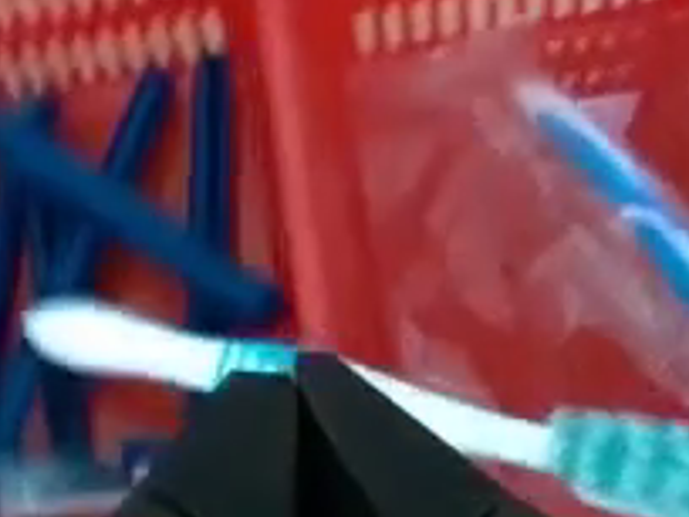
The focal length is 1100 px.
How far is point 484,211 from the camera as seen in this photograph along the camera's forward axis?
0.271 metres

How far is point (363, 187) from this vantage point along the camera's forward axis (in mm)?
272

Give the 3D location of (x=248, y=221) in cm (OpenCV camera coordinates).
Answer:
(-2.5, -0.9, 27.2)

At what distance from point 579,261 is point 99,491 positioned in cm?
12.2

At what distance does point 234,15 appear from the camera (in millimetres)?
273

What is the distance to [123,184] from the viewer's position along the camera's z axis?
10.42 inches

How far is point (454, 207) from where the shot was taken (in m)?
0.271

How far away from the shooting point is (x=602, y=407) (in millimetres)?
251

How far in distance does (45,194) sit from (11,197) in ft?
0.043

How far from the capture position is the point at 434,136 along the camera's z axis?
0.912 feet

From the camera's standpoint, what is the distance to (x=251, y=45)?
0.279 metres

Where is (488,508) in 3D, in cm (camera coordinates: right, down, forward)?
(0.9, 1.7, 7.6)

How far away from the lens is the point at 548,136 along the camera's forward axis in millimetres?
277

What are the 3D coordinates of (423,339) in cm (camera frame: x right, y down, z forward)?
(1.7, 1.8, 26.0)
